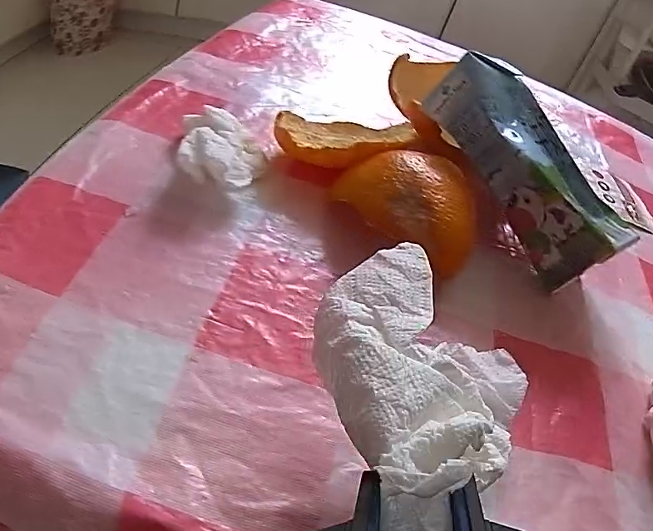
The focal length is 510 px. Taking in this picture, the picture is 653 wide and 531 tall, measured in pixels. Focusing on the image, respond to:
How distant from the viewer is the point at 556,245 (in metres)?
0.221

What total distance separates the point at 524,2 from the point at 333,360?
1285 mm

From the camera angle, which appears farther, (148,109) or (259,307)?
(148,109)

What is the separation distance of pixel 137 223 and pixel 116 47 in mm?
1363

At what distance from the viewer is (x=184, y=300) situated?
0.590ft

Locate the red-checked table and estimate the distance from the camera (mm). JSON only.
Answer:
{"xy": [81, 315], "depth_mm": 164}

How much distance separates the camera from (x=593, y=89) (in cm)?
109.1

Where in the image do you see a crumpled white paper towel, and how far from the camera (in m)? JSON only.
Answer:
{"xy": [406, 365], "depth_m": 0.126}

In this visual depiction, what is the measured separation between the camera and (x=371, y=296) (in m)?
0.142

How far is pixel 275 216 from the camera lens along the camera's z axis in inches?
8.84

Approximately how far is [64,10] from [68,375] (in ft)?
4.569

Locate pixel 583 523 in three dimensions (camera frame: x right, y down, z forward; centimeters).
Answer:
(8.8, 8.7, 14.4)

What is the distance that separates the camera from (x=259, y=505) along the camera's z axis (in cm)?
13.0

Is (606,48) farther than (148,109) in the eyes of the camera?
Yes

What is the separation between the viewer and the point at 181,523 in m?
0.119

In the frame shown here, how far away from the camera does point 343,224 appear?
0.232 meters

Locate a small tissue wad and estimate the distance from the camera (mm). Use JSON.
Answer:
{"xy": [216, 149], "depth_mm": 215}

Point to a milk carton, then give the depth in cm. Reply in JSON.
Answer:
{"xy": [541, 174], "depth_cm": 21.7}

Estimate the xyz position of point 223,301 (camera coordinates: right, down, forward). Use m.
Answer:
(-0.038, 0.012, 0.183)

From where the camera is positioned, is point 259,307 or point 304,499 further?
point 259,307

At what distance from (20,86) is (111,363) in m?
1.290
